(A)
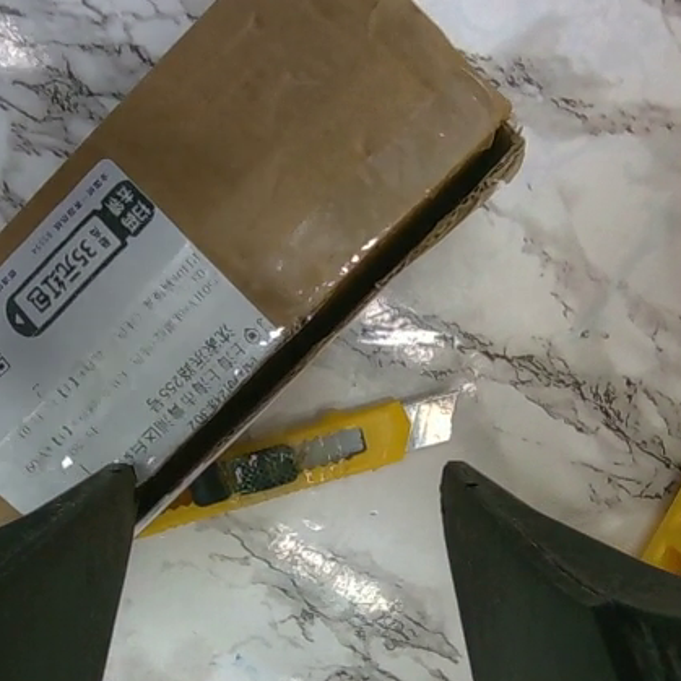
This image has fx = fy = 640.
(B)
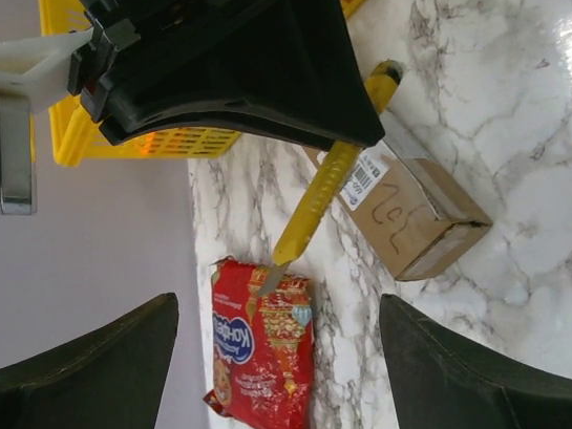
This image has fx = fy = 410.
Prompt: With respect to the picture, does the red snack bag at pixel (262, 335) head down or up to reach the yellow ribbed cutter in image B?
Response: up

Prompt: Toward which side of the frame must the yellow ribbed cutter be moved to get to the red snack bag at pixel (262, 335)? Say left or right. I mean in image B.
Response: left

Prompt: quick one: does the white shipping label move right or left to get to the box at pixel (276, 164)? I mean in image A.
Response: right

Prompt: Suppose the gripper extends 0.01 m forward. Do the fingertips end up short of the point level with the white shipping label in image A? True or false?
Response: true

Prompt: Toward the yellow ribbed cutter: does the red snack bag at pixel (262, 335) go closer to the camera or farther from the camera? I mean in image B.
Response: closer

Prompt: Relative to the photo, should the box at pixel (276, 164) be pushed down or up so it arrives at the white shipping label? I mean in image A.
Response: down

